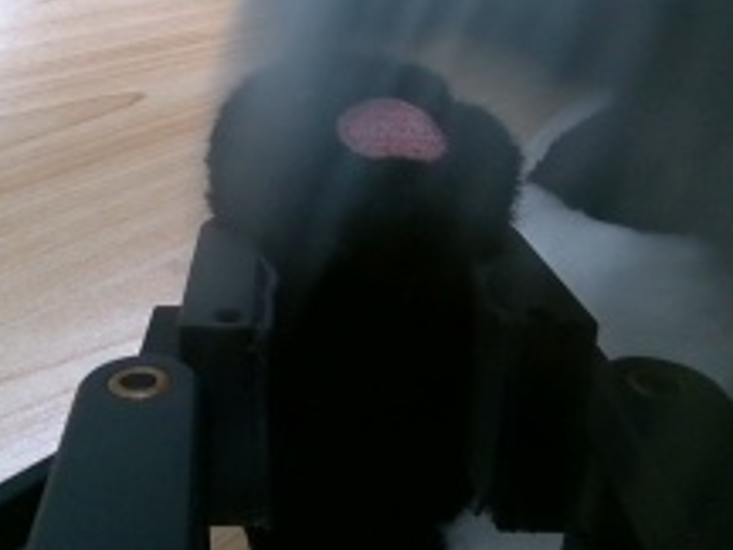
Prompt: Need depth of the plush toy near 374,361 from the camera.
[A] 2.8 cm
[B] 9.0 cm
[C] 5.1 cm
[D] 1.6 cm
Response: B

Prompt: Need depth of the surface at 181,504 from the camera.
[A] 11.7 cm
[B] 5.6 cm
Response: B

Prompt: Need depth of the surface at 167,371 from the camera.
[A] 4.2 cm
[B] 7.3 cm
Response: B

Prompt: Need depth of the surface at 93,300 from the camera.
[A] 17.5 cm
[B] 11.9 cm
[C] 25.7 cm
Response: A

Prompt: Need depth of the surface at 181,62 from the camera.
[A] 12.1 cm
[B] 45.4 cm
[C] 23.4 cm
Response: C

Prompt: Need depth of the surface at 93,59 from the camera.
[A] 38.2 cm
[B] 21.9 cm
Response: B

